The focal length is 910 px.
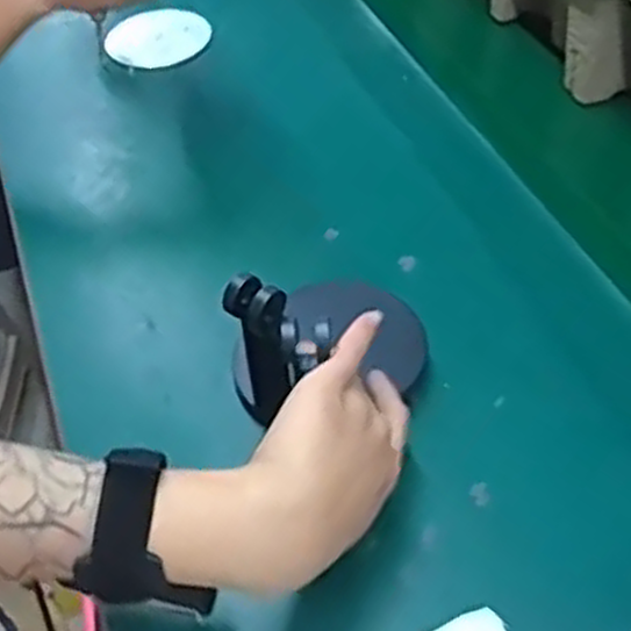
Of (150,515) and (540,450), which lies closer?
(150,515)

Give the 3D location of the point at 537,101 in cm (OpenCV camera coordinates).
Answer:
(19.0, -18.4, 78.6)

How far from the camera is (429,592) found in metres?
0.456

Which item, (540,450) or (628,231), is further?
(628,231)

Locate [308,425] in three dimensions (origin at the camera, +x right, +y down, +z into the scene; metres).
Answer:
(-0.003, 0.048, 0.399)

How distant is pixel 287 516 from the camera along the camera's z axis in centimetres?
38.1

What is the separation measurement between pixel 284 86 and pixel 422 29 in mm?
216

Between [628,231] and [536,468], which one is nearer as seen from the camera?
[536,468]

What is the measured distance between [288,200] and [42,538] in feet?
1.199

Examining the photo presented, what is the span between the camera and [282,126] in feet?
2.370

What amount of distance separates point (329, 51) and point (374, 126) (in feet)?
0.360

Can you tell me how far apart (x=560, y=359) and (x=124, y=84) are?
17.57 inches

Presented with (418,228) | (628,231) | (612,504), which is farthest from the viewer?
(628,231)

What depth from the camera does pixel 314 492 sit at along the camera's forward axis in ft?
1.271

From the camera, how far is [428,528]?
18.85 inches

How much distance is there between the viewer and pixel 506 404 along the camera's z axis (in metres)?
0.522

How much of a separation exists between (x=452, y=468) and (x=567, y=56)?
373 millimetres

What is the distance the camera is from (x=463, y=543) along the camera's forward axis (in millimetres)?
470

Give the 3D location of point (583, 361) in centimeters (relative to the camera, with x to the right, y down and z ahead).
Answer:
(15.4, 2.6, 53.5)

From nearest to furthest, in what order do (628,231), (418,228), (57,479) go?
(57,479) < (418,228) < (628,231)

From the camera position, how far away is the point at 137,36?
0.811 meters

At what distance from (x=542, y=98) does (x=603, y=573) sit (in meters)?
0.462

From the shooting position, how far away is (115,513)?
0.358 m
